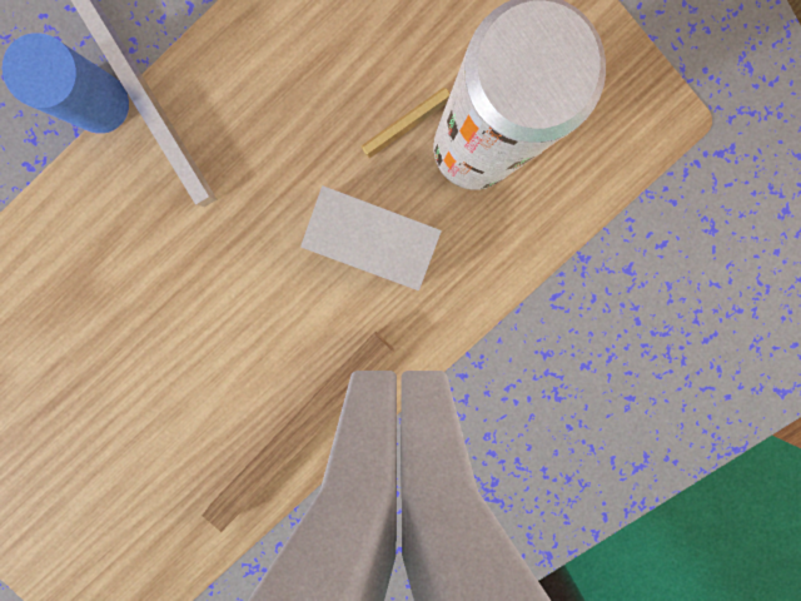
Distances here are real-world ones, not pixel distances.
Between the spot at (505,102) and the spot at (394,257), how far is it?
approx. 12.5 cm
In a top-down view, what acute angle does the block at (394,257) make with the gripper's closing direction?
approx. 20 deg
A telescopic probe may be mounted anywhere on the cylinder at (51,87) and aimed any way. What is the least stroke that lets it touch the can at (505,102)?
approx. 19.2 cm
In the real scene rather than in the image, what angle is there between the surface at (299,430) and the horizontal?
approx. 0 deg
